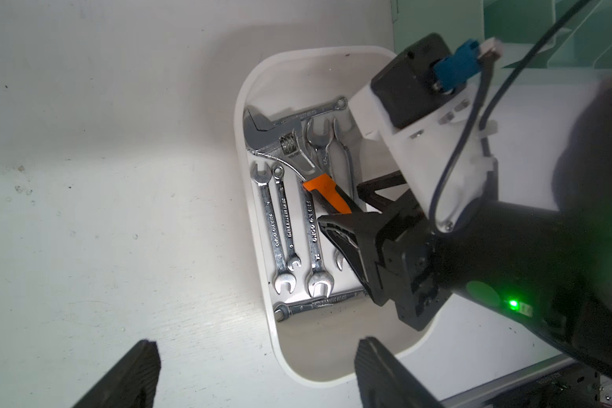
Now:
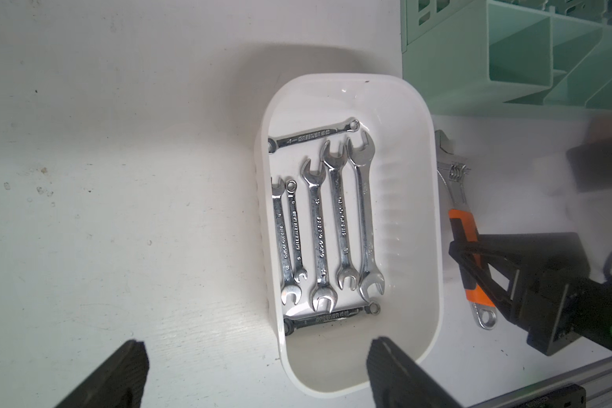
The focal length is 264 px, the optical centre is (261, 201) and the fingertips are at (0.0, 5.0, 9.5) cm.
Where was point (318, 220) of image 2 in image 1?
[308, 204]
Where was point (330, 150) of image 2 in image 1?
[314, 130]
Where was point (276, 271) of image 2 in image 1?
[264, 262]
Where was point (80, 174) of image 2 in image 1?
[58, 170]
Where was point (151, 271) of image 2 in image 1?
[139, 265]
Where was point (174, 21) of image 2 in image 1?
[145, 5]
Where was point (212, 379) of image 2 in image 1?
[208, 371]
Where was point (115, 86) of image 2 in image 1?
[87, 78]
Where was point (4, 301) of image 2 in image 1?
out of view
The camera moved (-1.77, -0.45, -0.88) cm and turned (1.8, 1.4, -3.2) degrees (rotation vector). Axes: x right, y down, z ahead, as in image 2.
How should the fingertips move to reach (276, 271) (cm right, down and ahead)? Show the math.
Match in image 1: (264, 262)
Lens distortion: small
Corrected for the turn = (264, 262) rotated by (-1.8, -1.4, 3.2) degrees = (254, 271)
Shift in x = 254 - 276 = -22 px
Pixels from centre = 254 - 261 = -7 px
Depth = (focal length × move right - pixels from centre × move ahead) / shift = (264 × (-1.77) - (-7) × (-0.88)) / (-22) = (-467.28 - 6.16) / (-22) = -473.44 / (-22) = 21.5 cm
Right of the camera ≈ 1.2 cm
Down from the camera ≈ 5.3 cm
Offset = (right, down, depth) - fingertips = (1.2, 5.3, 21.5) - (0.0, 5.0, 9.5) = (1.2, 0.3, 12.0) cm
If I closed now, would that point be between the fingertips? no
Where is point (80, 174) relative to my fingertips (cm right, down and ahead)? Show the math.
Match in image 1: (58, 170)
Lens distortion: small
Corrected for the turn = (58, 170) rotated by (-1.8, -1.4, 3.2) degrees = (50, 166)
Shift in x = 50 - 80 = -30 px
Pixels from centre = 50 - 261 = -211 px
Depth = (focal length × move right - pixels from centre × move ahead) / shift = (264 × (-1.77) - (-211) × (-0.88)) / (-30) = (-467.28 - 185.68) / (-30) = -652.96 / (-30) = 21.8 cm
Right of the camera = (x - centre x) × depth / focal length = (80 - 261) × 21.8 / 264 = -14.9 cm
Down from the camera = (y - centre y) × depth / focal length = (174 - 201) × 21.8 / 264 = -2.2 cm
Offset = (right, down, depth) - fingertips = (-14.9, -2.2, 21.8) - (0.0, 5.0, 9.5) = (-14.9, -7.2, 12.3) cm
If I closed now, would that point be between the fingertips? no
